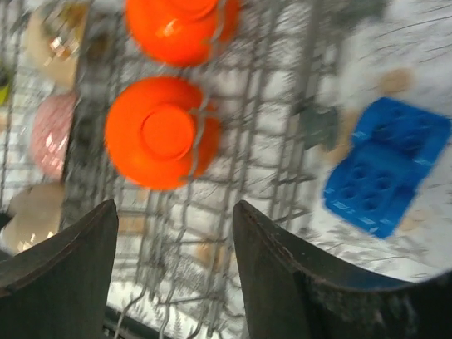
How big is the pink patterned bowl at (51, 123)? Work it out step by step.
Real span ≈ 9.2 cm
Edges: (41, 171), (55, 95)
Apparent span = sqrt((55 - 41)^2 + (171 - 95)^2) = 77 px
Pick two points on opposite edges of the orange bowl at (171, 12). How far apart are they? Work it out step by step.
Real span ≈ 10.0 cm
Edges: (125, 12), (238, 12)
Apparent span = 238 - 125 = 113 px
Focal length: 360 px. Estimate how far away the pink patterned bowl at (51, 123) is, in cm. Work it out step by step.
Depth = focal length * real span / apparent span = 360 * 9.2 / 77 = 43.0 cm
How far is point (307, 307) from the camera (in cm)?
6.4
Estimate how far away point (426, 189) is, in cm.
25.8
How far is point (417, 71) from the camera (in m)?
0.261
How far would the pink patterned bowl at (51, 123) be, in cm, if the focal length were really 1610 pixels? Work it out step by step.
Depth = focal length * real span / apparent span = 1610 * 9.2 / 77 = 192.4 cm
